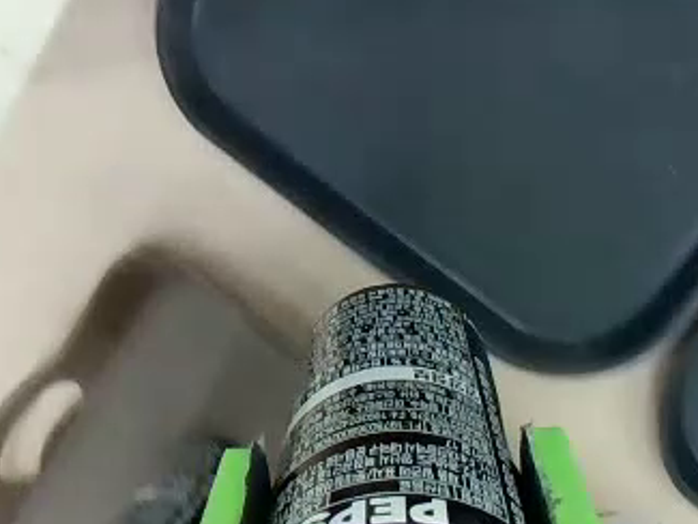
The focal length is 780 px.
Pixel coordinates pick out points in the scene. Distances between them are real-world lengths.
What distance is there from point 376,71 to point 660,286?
0.500ft

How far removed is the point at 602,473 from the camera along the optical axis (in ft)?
1.130

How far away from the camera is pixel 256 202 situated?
345 millimetres

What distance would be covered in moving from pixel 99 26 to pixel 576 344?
26.1 cm

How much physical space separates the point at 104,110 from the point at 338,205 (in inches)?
4.75

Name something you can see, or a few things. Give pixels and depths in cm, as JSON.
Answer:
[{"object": "held can", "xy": [396, 460], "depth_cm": 13.6}]

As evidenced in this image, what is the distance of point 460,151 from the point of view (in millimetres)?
320

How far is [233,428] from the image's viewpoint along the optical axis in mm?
373

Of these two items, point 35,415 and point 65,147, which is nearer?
point 65,147

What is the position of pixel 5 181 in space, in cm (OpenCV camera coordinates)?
(-17.6, -4.0, 37.0)

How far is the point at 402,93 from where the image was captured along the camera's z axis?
1.047ft

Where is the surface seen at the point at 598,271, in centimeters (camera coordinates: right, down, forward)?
(10.6, 0.4, 32.2)

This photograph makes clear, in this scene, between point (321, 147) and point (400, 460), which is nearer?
point (400, 460)

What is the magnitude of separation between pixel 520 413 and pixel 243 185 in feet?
0.533

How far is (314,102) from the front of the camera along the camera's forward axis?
0.327 meters

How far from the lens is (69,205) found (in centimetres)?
36.5

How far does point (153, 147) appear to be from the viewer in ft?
1.142

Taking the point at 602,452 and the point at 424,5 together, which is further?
the point at 602,452
